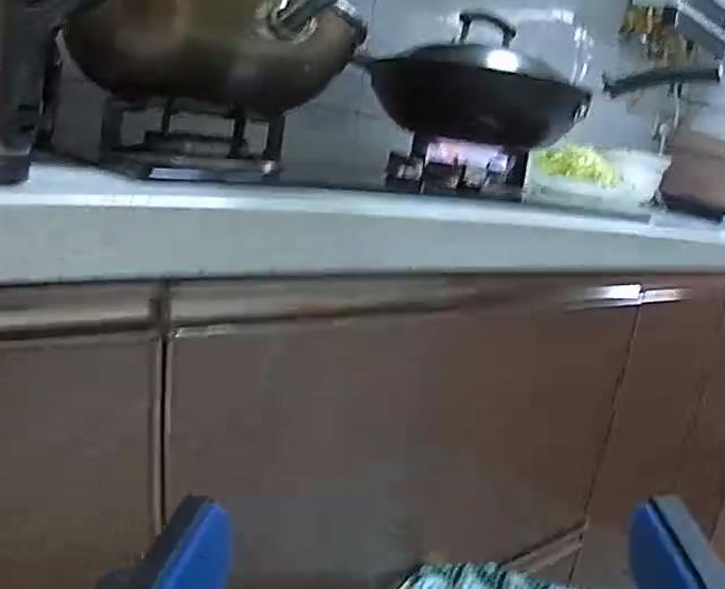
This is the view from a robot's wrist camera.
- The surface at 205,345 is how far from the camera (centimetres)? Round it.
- 42 cm.
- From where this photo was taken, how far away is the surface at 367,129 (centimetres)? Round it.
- 116 cm.
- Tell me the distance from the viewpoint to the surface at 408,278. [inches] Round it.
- 20 in.
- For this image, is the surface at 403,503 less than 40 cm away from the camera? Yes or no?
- No.
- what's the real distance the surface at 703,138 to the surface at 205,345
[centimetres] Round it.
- 149 cm.
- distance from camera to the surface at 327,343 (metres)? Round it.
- 0.48 m.
